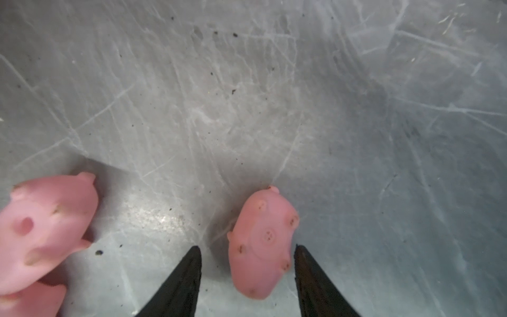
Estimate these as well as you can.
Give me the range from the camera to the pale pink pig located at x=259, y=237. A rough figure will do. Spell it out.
Three inches.
